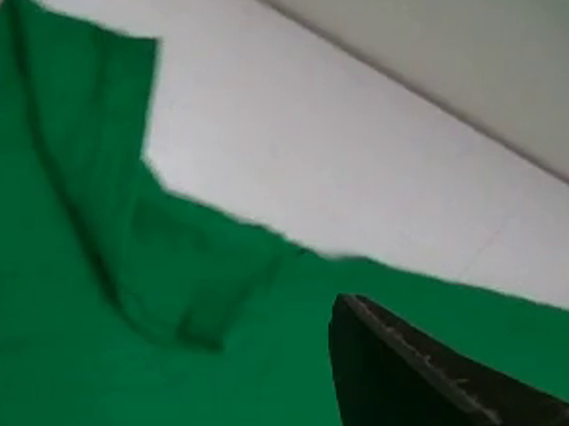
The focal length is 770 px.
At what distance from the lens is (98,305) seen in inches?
12.63

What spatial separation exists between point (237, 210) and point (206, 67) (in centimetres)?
6.6

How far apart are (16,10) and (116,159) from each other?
73 mm

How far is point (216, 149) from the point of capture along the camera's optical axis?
0.349m

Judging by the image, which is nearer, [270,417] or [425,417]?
[425,417]

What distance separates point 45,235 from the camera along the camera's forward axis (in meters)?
0.307

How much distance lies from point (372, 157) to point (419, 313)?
0.287 ft

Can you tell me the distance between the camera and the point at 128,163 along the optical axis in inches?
12.70

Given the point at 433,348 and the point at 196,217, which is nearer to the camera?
the point at 433,348

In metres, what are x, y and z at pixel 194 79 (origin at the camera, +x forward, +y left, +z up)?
(0.341, 0.040, 0.060)

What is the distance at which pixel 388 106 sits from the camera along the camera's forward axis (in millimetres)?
400

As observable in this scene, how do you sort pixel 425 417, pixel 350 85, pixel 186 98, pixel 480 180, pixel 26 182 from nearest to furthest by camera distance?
pixel 425 417 < pixel 26 182 < pixel 186 98 < pixel 350 85 < pixel 480 180

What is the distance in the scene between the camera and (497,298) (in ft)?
1.467

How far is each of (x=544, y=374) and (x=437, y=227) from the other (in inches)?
4.77

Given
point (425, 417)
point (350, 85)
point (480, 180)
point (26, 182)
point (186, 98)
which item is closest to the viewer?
point (425, 417)

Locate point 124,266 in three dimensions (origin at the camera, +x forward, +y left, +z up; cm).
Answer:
(32.5, 6.9, -2.3)

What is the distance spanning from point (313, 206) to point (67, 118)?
0.129m

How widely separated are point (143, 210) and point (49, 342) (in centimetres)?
7.0

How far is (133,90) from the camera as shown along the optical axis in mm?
323

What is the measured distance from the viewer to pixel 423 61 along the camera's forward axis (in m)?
0.382

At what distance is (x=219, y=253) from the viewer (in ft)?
1.156

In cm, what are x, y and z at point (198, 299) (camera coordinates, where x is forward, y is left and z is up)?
(34.7, 3.9, -3.9)

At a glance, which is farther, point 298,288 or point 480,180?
point 480,180
